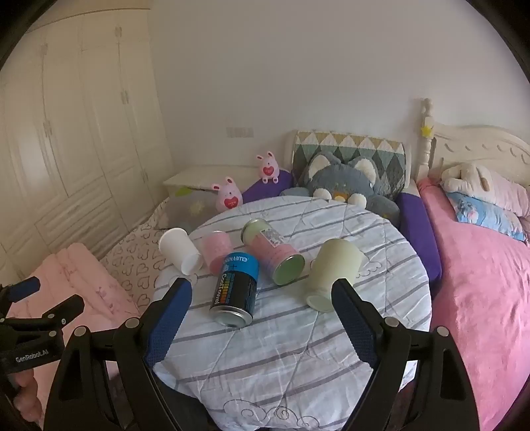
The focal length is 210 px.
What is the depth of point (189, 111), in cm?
154.6
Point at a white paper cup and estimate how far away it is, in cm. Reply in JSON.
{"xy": [175, 246], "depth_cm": 38.3}
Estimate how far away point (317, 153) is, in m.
1.06
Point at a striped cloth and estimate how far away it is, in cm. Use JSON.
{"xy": [290, 370], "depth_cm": 22.3}
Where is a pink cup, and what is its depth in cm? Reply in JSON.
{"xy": [216, 244], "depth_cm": 37.7}
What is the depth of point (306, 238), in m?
0.45
